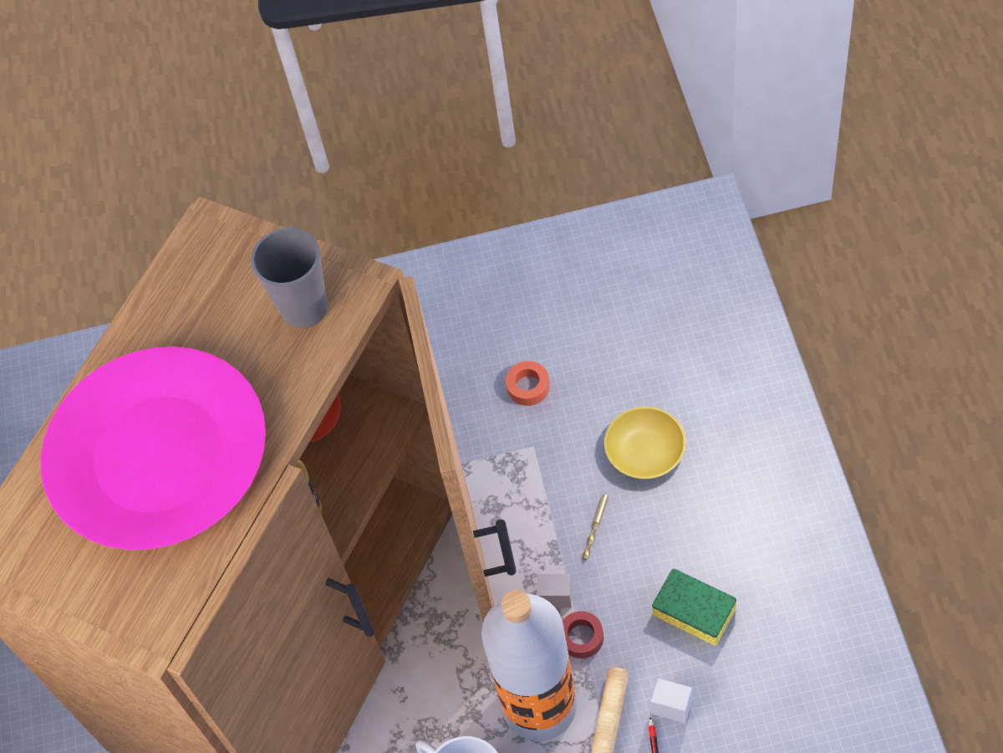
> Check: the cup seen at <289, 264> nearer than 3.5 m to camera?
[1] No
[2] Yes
2
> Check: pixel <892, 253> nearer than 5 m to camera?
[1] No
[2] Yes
2
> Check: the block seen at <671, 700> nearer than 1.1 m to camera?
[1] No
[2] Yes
1
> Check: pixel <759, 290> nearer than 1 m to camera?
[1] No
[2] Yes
1
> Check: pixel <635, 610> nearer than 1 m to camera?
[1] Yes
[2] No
2
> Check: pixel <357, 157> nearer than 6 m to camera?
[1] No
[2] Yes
2
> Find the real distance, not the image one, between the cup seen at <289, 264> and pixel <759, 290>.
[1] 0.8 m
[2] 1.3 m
1
